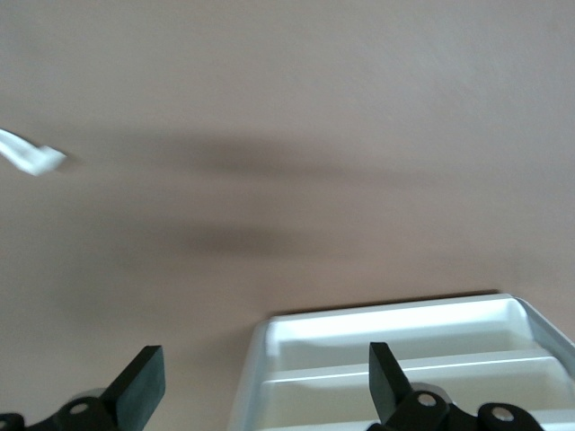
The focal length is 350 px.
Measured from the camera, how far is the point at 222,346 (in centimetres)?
40.9

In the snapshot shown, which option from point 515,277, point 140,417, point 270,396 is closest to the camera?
point 140,417

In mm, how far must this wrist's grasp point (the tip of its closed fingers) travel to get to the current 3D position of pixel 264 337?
211

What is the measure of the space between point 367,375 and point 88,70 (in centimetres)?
37.2

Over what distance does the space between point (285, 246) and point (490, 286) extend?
0.22 m

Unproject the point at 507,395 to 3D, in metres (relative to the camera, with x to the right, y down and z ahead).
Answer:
(0.171, 0.139, 0.273)

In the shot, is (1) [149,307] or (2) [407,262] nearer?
(2) [407,262]

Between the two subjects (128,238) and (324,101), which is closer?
(324,101)

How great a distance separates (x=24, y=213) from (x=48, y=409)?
27.7 centimetres

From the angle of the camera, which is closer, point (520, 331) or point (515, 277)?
point (520, 331)

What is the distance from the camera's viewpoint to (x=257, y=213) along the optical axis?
353 millimetres

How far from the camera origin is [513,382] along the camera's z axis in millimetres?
279

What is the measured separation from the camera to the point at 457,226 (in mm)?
344

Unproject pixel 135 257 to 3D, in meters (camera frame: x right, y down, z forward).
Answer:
(-0.169, 0.041, 0.377)

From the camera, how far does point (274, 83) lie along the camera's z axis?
0.31m

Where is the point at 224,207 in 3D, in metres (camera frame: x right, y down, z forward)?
(-0.067, -0.012, 0.353)

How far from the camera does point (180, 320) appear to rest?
1.313 ft

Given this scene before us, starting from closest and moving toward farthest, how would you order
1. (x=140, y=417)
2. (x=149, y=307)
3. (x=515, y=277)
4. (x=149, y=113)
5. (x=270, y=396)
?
(x=140, y=417)
(x=270, y=396)
(x=149, y=113)
(x=515, y=277)
(x=149, y=307)

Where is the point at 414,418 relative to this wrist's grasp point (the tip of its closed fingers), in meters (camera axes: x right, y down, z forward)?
(0.045, -0.007, -0.069)

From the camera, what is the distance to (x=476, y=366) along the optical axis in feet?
0.95

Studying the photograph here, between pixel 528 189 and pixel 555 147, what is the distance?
0.140 feet

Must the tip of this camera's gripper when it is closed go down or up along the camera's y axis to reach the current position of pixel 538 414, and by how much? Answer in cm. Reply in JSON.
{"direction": "down", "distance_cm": 6.6}

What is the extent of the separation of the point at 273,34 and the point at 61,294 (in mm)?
364

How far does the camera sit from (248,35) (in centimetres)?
30.0

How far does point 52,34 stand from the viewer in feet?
1.01

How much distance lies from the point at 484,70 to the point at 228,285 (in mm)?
320

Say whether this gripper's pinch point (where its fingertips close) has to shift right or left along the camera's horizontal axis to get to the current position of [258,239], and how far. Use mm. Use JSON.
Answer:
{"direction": "left", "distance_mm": 23}
